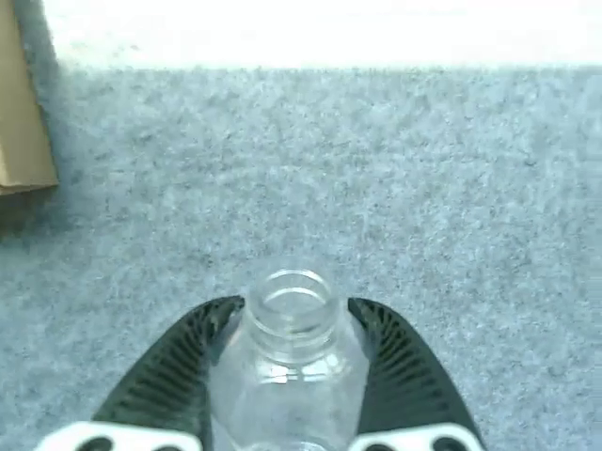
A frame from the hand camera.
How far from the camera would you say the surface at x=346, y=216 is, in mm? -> 199
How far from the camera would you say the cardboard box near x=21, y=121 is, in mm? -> 165
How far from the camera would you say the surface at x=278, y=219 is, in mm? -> 197
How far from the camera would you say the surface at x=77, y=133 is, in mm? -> 184
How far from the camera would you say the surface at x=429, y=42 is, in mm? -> 190
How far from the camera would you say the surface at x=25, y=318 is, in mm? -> 193
